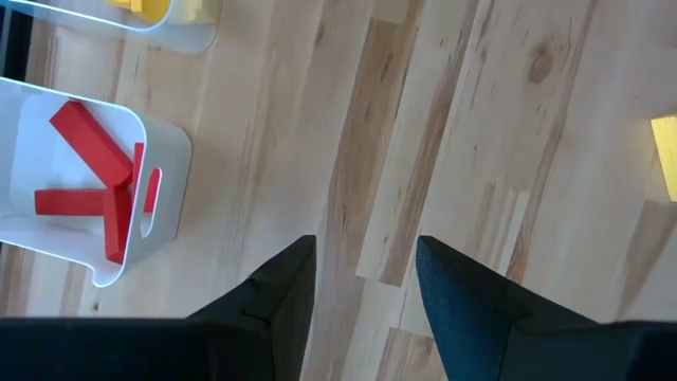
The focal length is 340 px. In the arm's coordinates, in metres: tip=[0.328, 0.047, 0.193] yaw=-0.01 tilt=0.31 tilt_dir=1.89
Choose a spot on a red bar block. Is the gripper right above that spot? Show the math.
Red bar block: pixel (76, 125)
Where the gripper would land: (376, 202)
Error right in the picture ~ -0.278 m
Error up in the picture ~ 0.072 m
Picture right, in the arm's axes = (cos(yaw), sin(yaw)) = (cos(-0.01), sin(-0.01)) = (1.000, -0.010)
Picture up, in the arm's axes = (-sin(yaw), cos(yaw)) = (0.010, 1.000)
Move = error right * picture right + error up * picture up = -0.278 * (1.000, -0.010) + 0.072 * (0.010, 1.000) = (-0.277, 0.075) m
Target = tip + move = (0.328, 0.047) + (-0.277, 0.075) = (0.051, 0.122) m
Distance to move = sqrt((-0.277)**2 + 0.075**2) = 0.287 m
Lined up (within 0.02 m)? 0.287 >= 0.02, so no
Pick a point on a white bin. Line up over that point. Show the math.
White bin: pixel (40, 163)
Where the gripper would land: (376, 202)
Error right in the picture ~ -0.331 m
Error up in the picture ~ 0.037 m
Picture right, in the arm's axes = (cos(yaw), sin(yaw)) = (cos(-0.01), sin(-0.01)) = (1.000, -0.010)
Picture up, in the arm's axes = (-sin(yaw), cos(yaw)) = (0.010, 1.000)
Move = error right * picture right + error up * picture up = -0.331 * (1.000, -0.010) + 0.037 * (0.010, 1.000) = (-0.331, 0.040) m
Target = tip + move = (0.328, 0.047) + (-0.331, 0.040) = (-0.003, 0.087) m
Distance to move = sqrt((-0.331)**2 + 0.040**2) = 0.333 m
Lined up already (within 0.02 m)? 0.333 >= 0.02, so no
